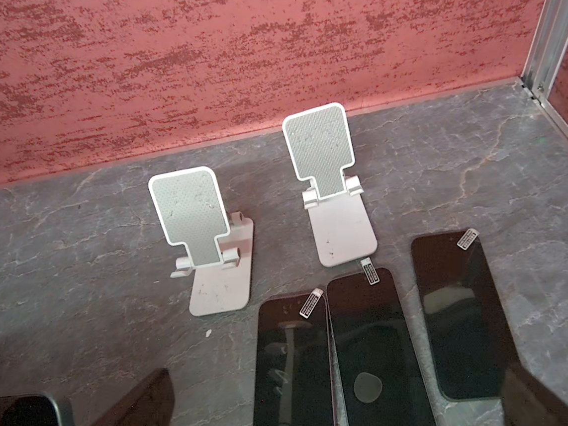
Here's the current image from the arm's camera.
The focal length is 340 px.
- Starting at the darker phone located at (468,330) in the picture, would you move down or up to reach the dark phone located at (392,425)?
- down
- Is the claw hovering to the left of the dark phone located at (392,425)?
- yes
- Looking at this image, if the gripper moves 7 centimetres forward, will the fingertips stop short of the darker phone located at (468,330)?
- yes
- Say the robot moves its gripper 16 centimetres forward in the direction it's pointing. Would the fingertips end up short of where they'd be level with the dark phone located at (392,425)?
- no
